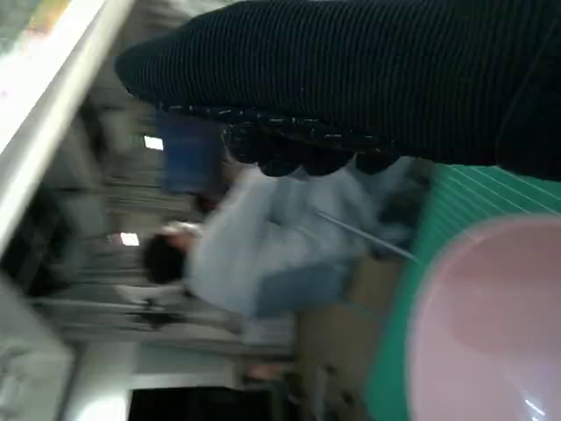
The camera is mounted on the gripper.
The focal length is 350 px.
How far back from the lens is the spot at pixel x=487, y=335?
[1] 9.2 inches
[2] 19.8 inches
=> [1] 9.2 inches
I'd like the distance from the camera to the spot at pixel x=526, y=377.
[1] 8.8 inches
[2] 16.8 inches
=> [1] 8.8 inches
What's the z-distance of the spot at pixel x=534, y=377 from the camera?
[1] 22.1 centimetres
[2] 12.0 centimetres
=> [1] 22.1 centimetres
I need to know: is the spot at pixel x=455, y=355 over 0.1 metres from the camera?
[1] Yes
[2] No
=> [1] Yes
